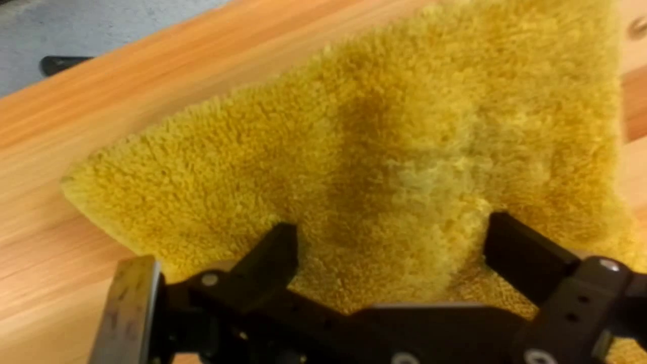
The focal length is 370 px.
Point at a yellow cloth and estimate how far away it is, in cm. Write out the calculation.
Position in the image: (363, 167)
Edges: (80, 211), (617, 143)
Span in the image = √((617 − 80)² + (211 − 143)²) = 541 px
Physical span ≈ 20.2 cm
Depth = focal length × physical span / span in the image = 370 × 20.2 / 541 = 13.8 cm
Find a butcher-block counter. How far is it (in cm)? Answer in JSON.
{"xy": [202, 60], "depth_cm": 13.1}
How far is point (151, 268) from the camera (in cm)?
10.5
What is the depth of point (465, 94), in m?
0.135
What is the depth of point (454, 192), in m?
0.143
